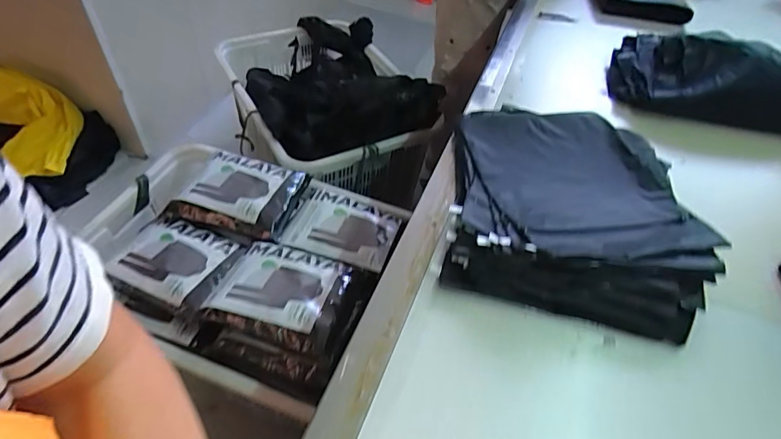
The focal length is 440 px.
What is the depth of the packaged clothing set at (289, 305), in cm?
94.4
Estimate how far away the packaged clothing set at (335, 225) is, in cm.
113.0
